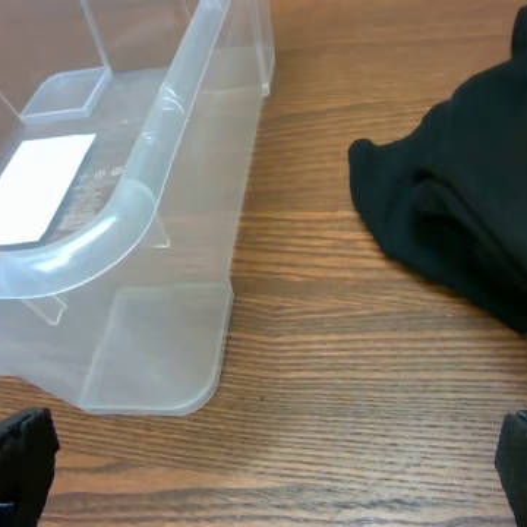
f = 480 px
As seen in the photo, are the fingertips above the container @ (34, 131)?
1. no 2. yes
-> 1.
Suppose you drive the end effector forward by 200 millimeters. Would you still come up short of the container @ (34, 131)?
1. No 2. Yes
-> 2.
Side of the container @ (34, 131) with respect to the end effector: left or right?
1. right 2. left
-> 2.
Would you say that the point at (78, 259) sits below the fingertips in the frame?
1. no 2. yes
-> 1.
